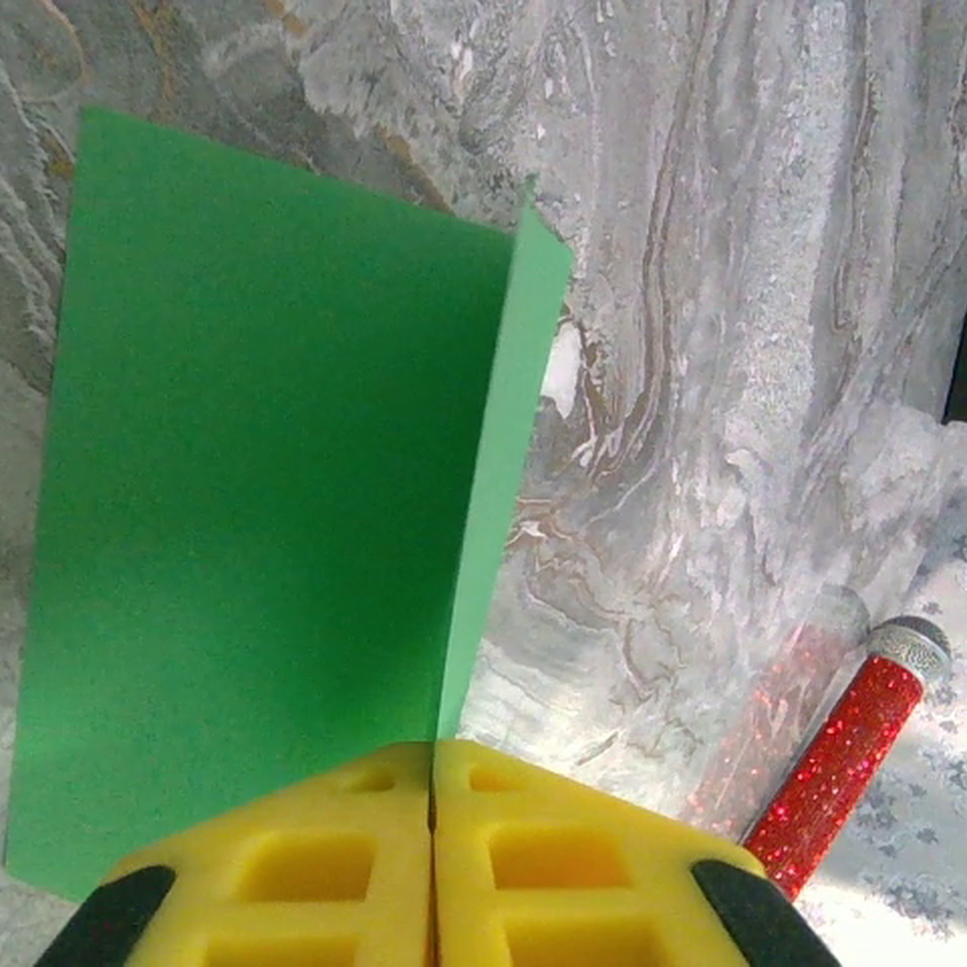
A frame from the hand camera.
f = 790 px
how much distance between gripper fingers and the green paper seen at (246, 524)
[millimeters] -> 39
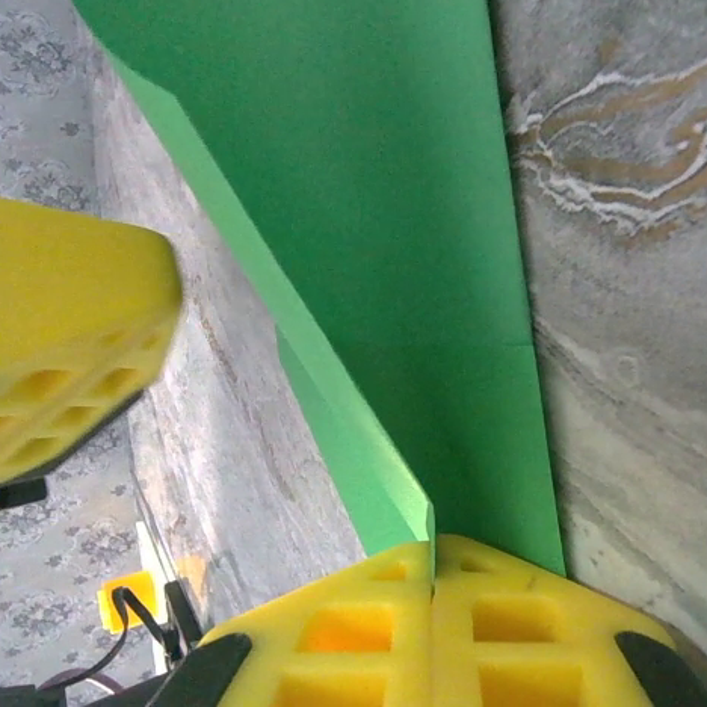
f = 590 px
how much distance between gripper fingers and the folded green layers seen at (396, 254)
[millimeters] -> 50
